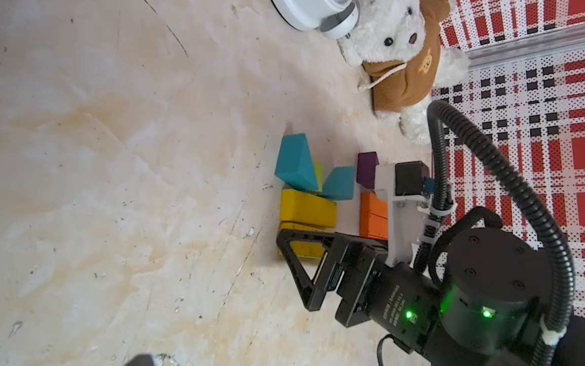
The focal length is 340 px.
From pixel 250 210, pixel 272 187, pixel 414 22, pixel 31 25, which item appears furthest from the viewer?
pixel 414 22

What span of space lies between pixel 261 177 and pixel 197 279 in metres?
0.10

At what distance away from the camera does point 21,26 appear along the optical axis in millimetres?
189

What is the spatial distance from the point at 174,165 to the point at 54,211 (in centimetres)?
7.8

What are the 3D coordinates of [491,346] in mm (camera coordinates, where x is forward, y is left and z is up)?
(200, -122, -94)

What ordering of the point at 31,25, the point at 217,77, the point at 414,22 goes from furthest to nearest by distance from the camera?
1. the point at 414,22
2. the point at 217,77
3. the point at 31,25

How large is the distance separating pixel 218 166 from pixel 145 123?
6.6cm

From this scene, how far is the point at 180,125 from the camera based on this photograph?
26.1 cm

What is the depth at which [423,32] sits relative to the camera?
0.46 m

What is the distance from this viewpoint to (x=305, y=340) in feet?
1.22

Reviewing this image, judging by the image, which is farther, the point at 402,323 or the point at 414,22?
the point at 414,22

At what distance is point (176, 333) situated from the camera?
25.0 cm

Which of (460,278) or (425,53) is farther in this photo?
(425,53)

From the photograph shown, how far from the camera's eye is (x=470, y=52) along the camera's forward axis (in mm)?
845

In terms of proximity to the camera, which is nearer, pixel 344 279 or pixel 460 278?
pixel 460 278

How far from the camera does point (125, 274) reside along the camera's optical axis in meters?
0.23

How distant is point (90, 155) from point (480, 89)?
35.27 inches

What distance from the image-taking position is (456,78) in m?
0.62

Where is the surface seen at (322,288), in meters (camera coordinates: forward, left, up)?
(0.285, -0.027, -0.083)

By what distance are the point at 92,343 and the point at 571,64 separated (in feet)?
3.21

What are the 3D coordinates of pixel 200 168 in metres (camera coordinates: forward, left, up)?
(0.274, 0.070, 0.011)

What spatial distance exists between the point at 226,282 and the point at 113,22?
0.19m

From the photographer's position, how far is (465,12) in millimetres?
740
